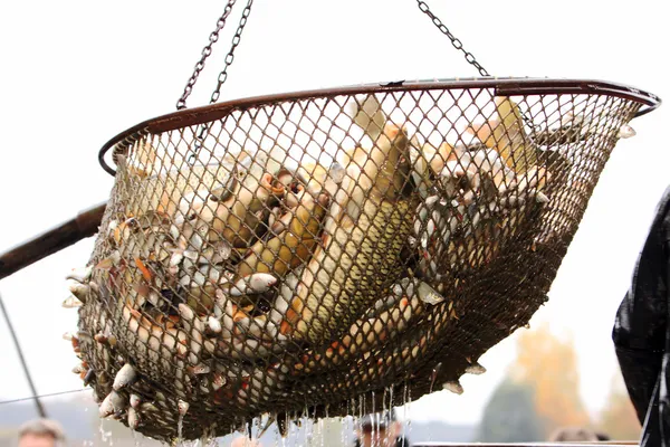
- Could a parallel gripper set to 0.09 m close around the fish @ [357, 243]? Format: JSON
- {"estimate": false}
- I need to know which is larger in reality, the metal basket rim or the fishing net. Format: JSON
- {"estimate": "fishing net"}
